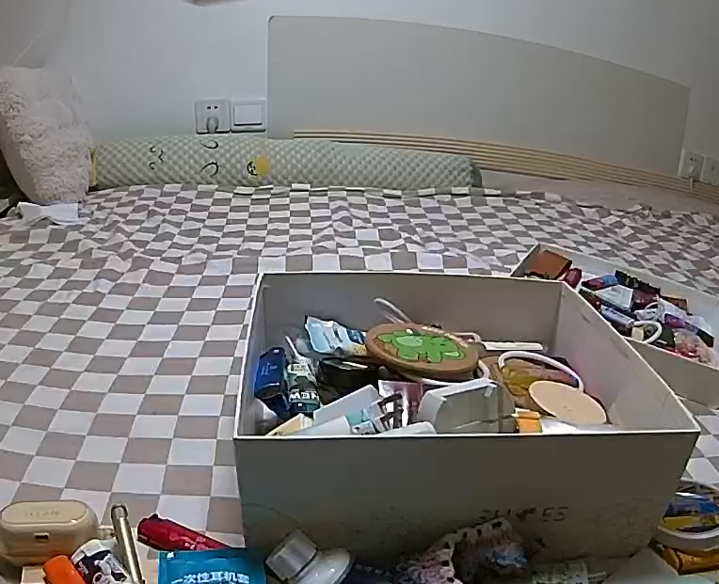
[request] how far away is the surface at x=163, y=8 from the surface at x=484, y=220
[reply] It comes to 0.89 meters.
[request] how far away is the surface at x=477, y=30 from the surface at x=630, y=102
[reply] Somewhere around 0.47 meters.
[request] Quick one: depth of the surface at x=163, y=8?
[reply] About 1.23 meters.
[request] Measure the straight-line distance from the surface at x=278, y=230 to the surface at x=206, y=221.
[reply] Roughly 0.14 meters in a straight line.
